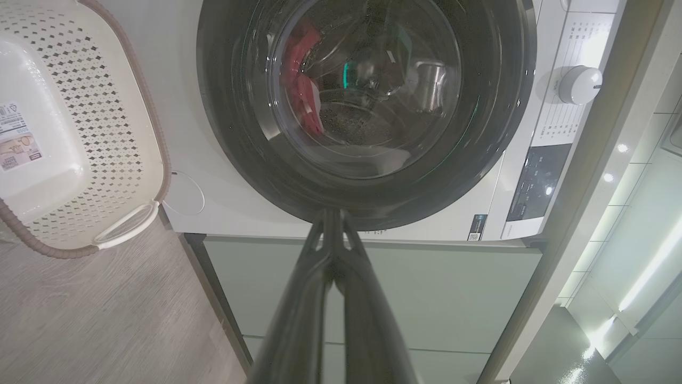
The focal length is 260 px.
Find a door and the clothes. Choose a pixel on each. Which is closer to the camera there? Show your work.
Door: pixel (495, 80), depth ≈ 38.6 cm
Clothes: pixel (301, 80), depth ≈ 52.9 cm
Compare the depths: 38.6 < 52.9
Closer: door
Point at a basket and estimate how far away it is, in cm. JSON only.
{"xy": [79, 80], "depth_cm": 39.6}
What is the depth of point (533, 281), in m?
0.638
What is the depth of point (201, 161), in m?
0.534
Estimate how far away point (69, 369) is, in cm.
41.9
